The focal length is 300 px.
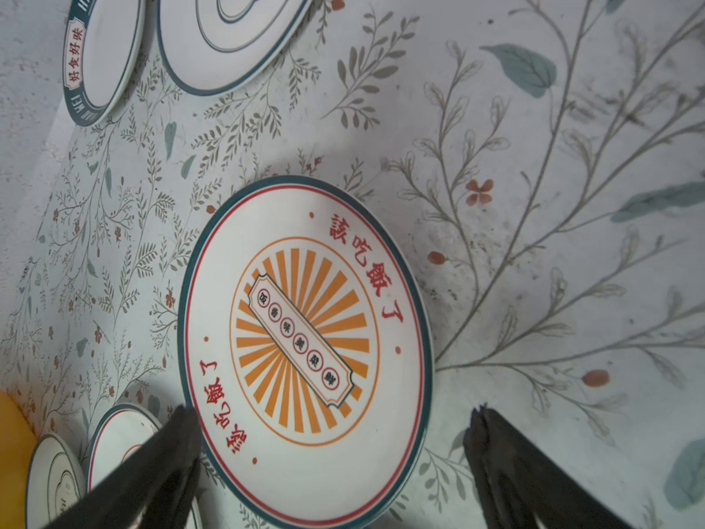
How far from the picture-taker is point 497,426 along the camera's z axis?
0.085 meters

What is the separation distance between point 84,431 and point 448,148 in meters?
0.450

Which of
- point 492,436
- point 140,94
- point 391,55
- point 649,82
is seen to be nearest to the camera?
point 492,436

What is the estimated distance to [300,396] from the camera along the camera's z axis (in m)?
0.175

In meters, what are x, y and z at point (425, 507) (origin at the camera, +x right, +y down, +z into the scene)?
(0.034, 0.108, 0.145)

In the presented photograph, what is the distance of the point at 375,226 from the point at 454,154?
1.92 inches

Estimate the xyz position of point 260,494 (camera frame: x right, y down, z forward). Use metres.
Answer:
(-0.055, 0.128, 0.176)

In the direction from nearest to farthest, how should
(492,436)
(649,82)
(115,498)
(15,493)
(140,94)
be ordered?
(115,498), (492,436), (649,82), (140,94), (15,493)

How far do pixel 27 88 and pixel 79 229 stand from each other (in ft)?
0.593

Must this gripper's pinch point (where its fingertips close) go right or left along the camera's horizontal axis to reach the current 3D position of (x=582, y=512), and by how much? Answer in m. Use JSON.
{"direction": "right", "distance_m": 0.050}

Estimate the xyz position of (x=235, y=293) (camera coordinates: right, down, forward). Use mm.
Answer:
(-83, 19, 205)

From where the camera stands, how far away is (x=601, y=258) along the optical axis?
0.114 meters

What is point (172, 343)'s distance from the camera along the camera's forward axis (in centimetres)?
24.6

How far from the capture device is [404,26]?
15.1 cm

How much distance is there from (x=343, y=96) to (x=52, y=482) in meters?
0.519

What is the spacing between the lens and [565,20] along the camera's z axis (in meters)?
0.120

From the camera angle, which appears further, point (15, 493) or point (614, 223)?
point (15, 493)

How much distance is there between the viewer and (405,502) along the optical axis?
0.150 metres

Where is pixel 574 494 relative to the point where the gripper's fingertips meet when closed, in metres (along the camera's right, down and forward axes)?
(0.051, -0.003, -0.031)

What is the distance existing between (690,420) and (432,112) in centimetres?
14.4

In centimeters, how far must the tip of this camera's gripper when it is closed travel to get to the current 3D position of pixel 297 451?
10.2

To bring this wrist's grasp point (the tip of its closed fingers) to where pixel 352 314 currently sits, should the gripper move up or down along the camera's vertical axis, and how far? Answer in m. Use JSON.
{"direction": "up", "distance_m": 0.023}

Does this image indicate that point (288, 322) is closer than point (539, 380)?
No

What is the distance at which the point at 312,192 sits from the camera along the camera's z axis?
158 mm

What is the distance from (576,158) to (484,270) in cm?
5.2

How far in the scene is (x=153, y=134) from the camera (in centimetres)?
26.7

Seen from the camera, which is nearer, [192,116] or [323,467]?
[323,467]
